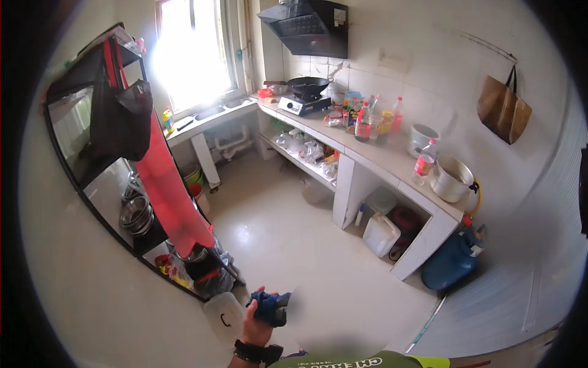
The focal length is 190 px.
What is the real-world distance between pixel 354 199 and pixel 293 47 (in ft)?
4.820

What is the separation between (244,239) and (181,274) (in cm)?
85.0

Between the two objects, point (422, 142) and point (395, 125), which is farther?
point (395, 125)

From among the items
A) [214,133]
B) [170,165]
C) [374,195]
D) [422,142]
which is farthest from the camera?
[214,133]

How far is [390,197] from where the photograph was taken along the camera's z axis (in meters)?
1.460

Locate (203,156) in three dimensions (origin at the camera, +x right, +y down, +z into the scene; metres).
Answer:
(-1.080, -0.367, 1.743)

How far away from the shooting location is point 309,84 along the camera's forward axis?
4.699 ft

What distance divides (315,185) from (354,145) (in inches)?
26.66

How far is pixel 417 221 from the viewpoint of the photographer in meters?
1.258

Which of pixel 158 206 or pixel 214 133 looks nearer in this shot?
pixel 158 206

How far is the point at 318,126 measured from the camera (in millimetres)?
1319

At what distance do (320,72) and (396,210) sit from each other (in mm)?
1404

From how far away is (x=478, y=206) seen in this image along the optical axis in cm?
86.0

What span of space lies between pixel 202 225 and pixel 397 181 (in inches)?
38.30

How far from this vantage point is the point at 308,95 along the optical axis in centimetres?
144.2

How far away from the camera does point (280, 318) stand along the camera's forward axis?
35.6 cm

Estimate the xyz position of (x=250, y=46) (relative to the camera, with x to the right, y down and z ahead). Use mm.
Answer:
(-628, -1627, 1580)

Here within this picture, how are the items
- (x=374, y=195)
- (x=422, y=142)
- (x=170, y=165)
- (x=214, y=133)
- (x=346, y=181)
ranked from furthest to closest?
(x=214, y=133)
(x=374, y=195)
(x=346, y=181)
(x=422, y=142)
(x=170, y=165)

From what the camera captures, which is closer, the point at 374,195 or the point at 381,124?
the point at 381,124

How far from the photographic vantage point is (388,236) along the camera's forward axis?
1.229 meters

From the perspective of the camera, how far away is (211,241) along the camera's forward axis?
30.48 inches

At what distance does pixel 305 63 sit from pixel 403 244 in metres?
1.970

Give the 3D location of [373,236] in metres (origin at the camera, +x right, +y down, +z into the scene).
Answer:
(0.509, 0.335, 1.332)
